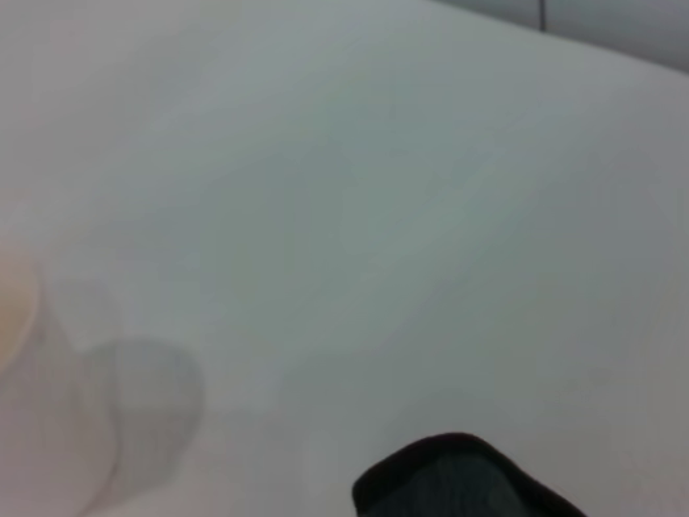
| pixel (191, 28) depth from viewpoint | 510mm |
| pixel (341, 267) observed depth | 345mm |
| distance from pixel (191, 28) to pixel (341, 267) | 242mm |
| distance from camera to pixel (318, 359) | 315mm |
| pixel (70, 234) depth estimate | 401mm |
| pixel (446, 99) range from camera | 406mm |
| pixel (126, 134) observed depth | 447mm |
